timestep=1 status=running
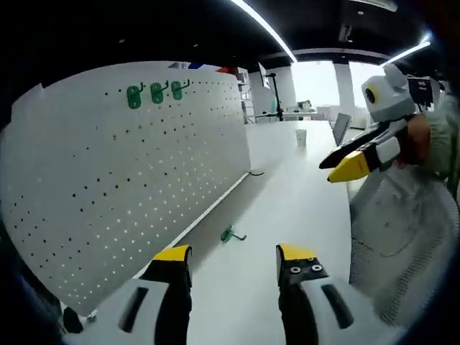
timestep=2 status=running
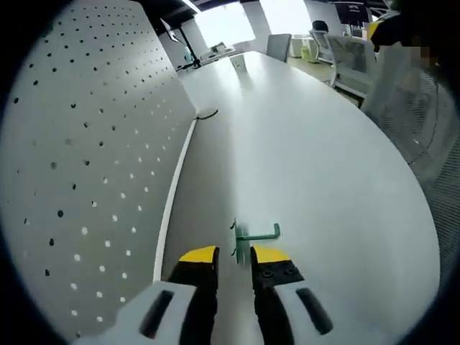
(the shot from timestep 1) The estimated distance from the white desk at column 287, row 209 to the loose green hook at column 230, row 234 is 6.0 inches.
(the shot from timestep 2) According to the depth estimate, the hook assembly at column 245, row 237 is 5.2 inches from the camera.
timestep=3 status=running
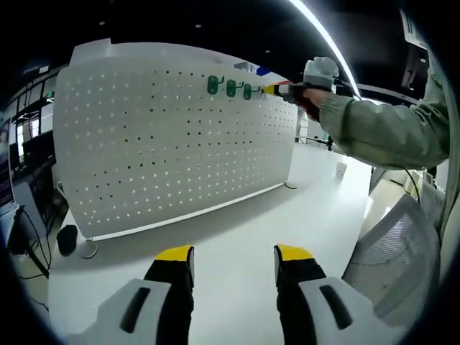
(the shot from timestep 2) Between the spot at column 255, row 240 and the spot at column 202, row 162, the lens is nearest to the spot at column 255, row 240.
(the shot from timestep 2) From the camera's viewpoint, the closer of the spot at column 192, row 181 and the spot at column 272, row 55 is the spot at column 192, row 181.
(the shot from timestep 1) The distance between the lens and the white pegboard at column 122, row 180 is 8.1 inches.
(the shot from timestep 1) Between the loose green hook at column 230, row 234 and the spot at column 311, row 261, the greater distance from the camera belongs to the loose green hook at column 230, row 234.
